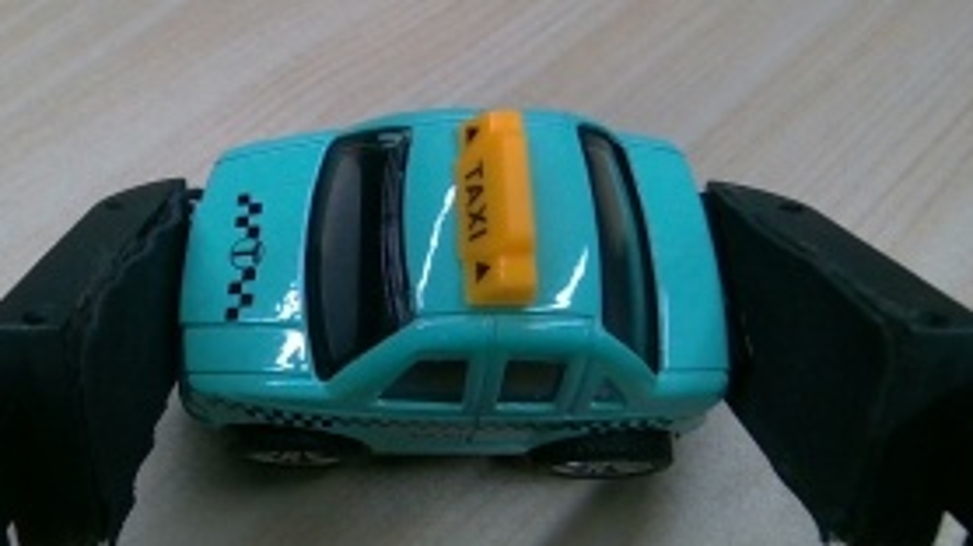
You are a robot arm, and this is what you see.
[request] The teal toy taxi at (449, 288): how wide?
[reply] 3.8 centimeters
[request] The teal toy taxi at (449, 288) — depth?
[reply] 7.3 centimeters
[request] wondering how long the teal toy taxi at (449, 288) is
[reply] 5.7 centimeters
